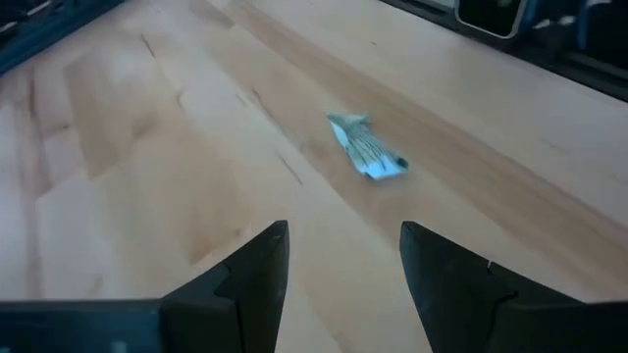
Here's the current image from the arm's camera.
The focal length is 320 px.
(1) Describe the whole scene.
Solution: A small, crumpled-looking pale green and white item lies on a light wooden surface with darker streaks in the grain. Two black gripper fingers reach in from the bottom edge. Parts of dark and bluish objects show at the top corners.
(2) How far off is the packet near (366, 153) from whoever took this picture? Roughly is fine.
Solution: 0.17 m
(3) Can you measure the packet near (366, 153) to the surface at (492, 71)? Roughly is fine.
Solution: 0.10 m
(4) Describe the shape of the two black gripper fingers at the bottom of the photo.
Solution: Angular, wedge-like
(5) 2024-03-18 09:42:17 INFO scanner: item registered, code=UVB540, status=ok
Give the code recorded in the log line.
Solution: UVB540
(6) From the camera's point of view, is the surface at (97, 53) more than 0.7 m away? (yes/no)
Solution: no
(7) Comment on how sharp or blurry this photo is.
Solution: The photo is soft and somewhat blurry overall.
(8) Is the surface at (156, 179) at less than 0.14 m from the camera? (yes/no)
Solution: no
